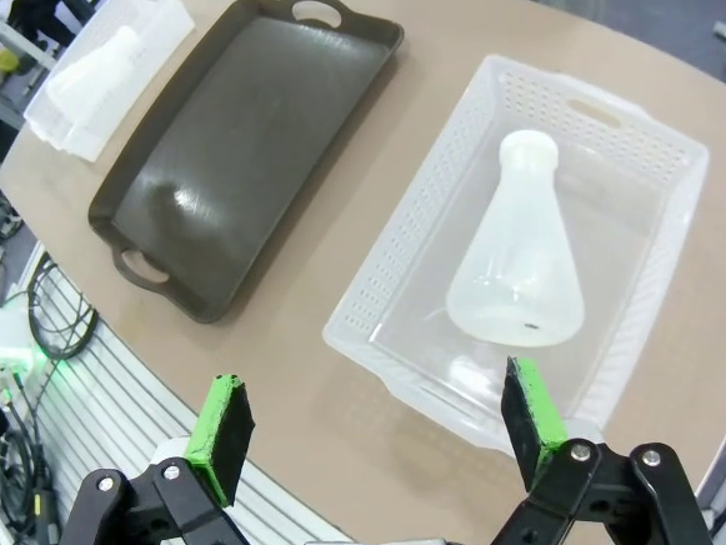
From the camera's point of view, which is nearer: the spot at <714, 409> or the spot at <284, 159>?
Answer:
Closer: the spot at <714, 409>
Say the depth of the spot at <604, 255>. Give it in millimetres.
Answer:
Approximately 362 mm.
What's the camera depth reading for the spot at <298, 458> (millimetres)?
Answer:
Looks like 399 mm.
